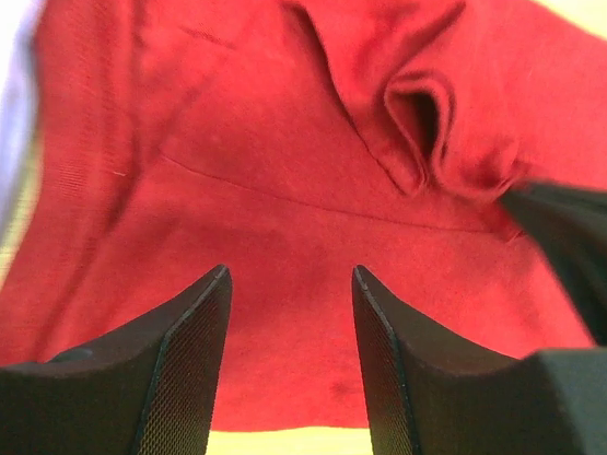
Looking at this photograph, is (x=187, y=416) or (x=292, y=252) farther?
(x=292, y=252)

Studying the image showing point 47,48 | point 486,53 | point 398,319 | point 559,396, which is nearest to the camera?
point 559,396

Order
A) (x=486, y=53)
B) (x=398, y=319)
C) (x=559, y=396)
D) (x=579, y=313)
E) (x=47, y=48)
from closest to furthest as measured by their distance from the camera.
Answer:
(x=559, y=396) < (x=398, y=319) < (x=47, y=48) < (x=579, y=313) < (x=486, y=53)

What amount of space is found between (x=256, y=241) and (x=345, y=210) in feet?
0.143

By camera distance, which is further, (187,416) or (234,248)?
(234,248)

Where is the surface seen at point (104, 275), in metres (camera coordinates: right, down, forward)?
(-0.081, 0.019, 0.174)

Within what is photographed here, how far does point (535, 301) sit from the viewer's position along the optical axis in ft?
0.800

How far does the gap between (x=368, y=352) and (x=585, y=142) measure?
0.682 feet

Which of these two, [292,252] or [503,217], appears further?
[503,217]

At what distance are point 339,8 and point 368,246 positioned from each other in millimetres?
107

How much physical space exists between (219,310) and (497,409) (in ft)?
0.318

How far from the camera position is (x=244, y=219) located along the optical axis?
0.612 ft

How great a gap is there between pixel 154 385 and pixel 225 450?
16.2cm

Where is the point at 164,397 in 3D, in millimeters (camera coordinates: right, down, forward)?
(-26, 32, 81)

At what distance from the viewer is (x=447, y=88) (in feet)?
0.617

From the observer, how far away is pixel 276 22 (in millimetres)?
174

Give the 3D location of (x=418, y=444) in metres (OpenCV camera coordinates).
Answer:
(0.017, 0.031, 0.062)

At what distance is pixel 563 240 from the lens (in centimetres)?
17.9

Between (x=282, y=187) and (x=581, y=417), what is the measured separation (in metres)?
0.164

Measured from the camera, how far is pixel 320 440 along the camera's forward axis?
231 mm

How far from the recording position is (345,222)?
20.0 centimetres

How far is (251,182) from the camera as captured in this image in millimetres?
184

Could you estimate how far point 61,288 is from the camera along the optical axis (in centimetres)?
17.1
